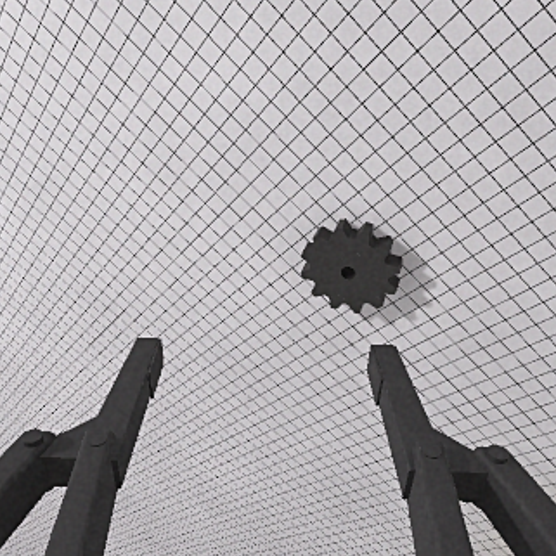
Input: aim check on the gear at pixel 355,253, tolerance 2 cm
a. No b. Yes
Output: a. No
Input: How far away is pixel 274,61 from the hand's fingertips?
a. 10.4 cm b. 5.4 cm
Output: a. 10.4 cm
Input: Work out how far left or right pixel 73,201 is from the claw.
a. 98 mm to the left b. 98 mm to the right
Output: a. 98 mm to the left
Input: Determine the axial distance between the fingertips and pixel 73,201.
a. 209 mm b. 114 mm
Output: b. 114 mm
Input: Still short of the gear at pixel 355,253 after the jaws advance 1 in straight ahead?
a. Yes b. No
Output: a. Yes
